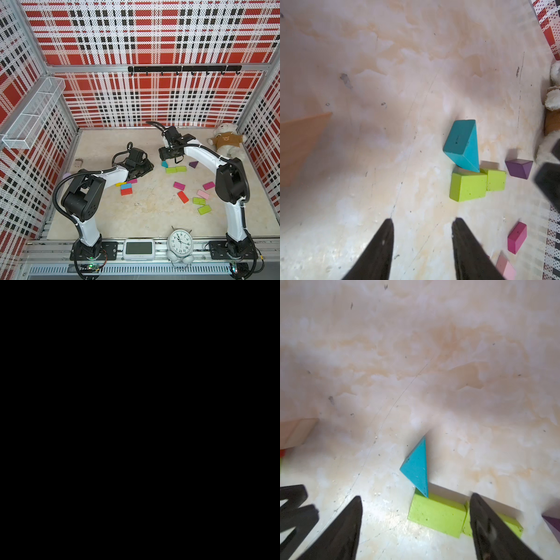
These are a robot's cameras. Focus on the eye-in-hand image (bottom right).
In a straight line, how far is the teal triangular block located at (418, 469) from the fingertips?
Answer: about 67 millimetres
